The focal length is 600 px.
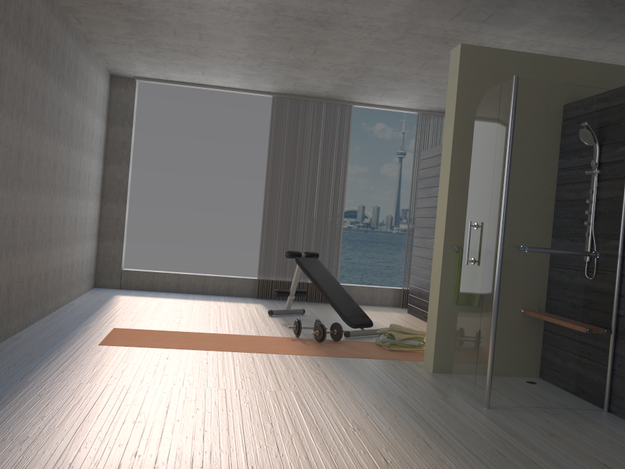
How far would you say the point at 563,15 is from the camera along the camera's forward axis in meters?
4.47

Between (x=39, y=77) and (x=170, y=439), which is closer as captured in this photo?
(x=170, y=439)

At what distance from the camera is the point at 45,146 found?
16.6ft

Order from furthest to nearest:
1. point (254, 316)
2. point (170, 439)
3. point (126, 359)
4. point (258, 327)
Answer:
point (254, 316)
point (258, 327)
point (126, 359)
point (170, 439)

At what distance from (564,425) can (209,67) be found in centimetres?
526

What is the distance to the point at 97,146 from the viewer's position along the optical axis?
7.16 m

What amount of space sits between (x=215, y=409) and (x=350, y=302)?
3073 mm

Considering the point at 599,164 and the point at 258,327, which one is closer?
the point at 599,164

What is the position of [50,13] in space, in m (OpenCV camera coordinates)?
(-2.16, -1.82, 4.89)

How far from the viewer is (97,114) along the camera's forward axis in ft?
23.0

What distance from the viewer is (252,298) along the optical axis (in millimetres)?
8008

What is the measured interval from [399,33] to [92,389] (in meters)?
3.75

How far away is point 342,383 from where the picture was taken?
4.03 m

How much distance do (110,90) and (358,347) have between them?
15.8ft

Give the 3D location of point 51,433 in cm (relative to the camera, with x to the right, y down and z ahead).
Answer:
(-119, 91, 270)

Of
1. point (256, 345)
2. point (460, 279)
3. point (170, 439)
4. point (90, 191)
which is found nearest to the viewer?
point (170, 439)

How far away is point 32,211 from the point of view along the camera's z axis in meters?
4.83

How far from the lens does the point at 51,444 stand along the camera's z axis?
2.58 meters

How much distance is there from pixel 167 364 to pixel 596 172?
3.11 meters

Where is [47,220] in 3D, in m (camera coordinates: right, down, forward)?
(-2.36, -0.13, 5.28)

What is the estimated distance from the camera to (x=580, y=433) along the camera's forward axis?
11.1 feet

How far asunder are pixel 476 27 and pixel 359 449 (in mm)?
3564

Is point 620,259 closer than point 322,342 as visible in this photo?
Yes
